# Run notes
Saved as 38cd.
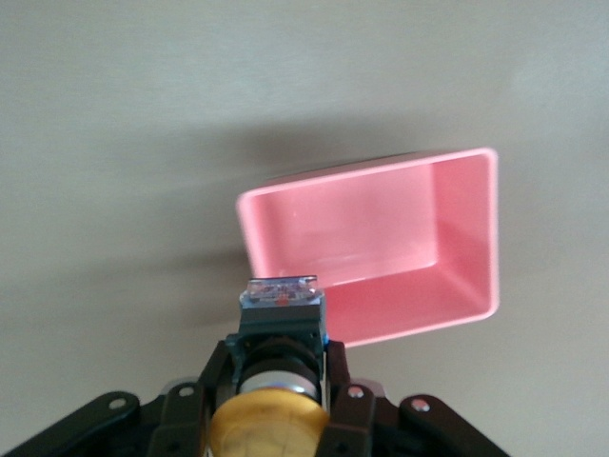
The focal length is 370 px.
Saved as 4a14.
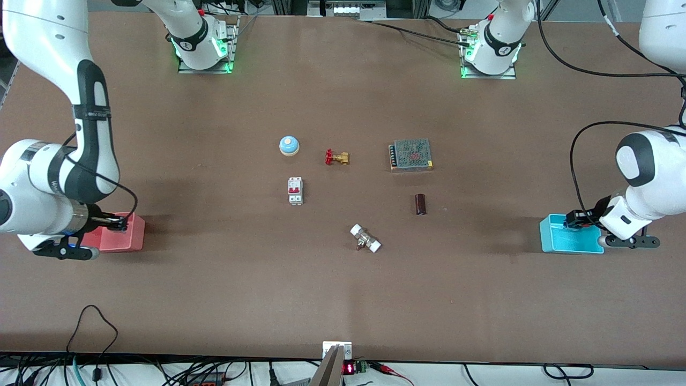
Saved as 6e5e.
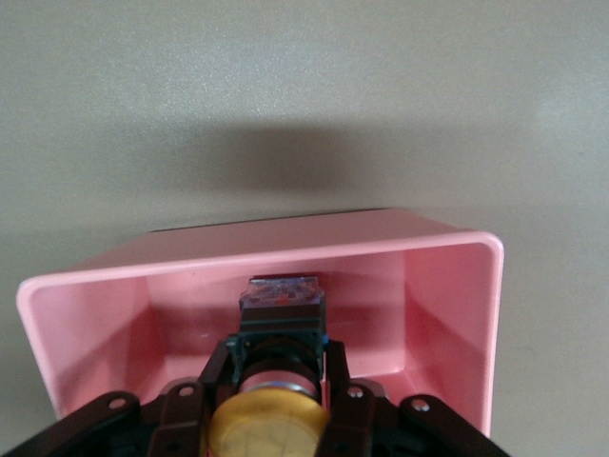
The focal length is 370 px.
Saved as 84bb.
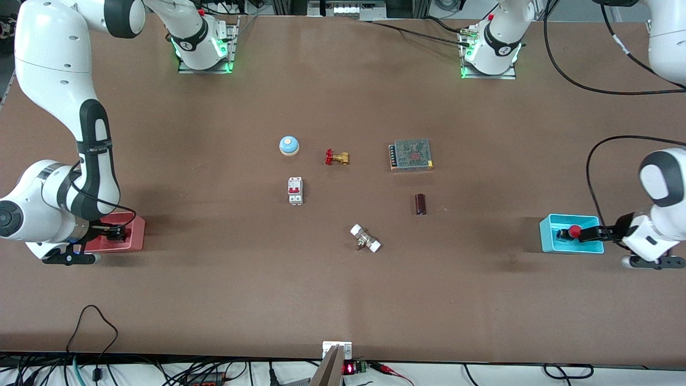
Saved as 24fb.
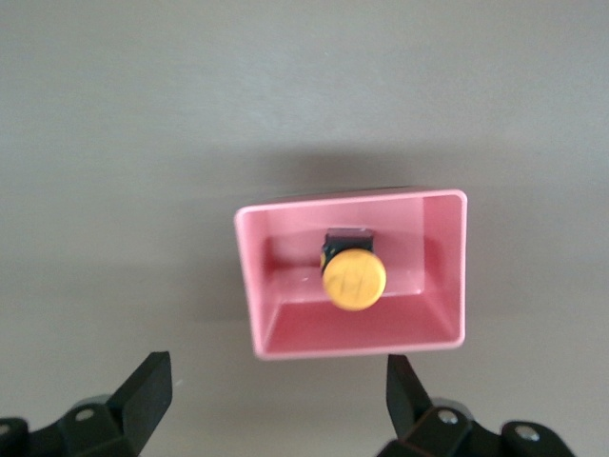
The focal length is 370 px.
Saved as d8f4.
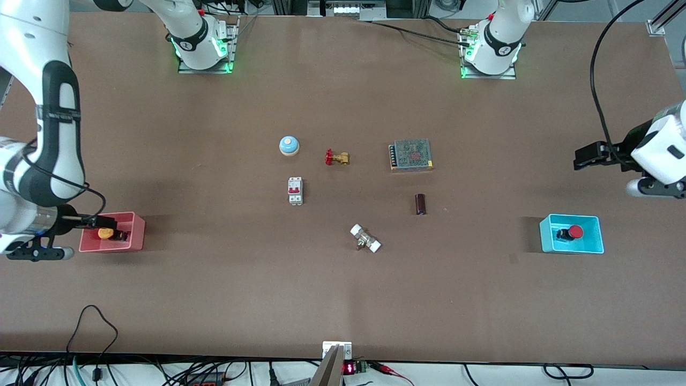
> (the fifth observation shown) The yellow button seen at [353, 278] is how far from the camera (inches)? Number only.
9
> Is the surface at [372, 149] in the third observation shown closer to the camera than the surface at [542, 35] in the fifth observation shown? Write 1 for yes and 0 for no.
1
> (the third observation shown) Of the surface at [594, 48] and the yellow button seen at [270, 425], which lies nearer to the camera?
yellow button seen at [270, 425]
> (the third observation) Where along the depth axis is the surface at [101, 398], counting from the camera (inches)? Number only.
4
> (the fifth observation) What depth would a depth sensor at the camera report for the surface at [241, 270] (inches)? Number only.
12
